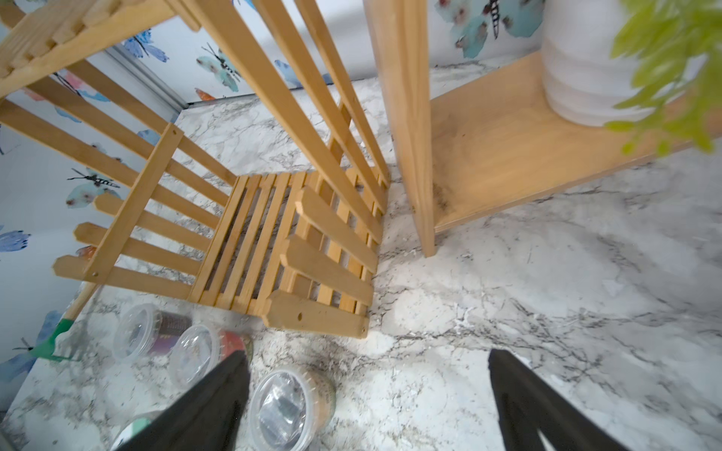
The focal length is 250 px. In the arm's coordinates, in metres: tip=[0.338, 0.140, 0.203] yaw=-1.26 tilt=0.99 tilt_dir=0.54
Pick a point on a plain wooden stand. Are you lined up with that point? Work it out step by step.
Plain wooden stand: at (487, 151)
Where the gripper would land if lowered straight down: (427, 367)
Error right in the picture ~ 0.087 m
Error up in the picture ~ 0.177 m
Picture right, in the arm's axes = (cos(yaw), sin(yaw)) = (cos(-1.26), sin(-1.26)) = (0.306, -0.952)
Picture up, in the arm's axes = (-sin(yaw), cos(yaw)) = (0.952, 0.306)
Move = error right * picture right + error up * picture up = 0.087 * (0.306, -0.952) + 0.177 * (0.952, 0.306) = (0.195, -0.029) m
Target = tip + move = (0.338, 0.140) + (0.195, -0.029) = (0.533, 0.111) m
Distance to move = sqrt(0.195**2 + (-0.029)**2) = 0.197 m
Lined up (within 0.02 m)? 0.197 >= 0.02, so no
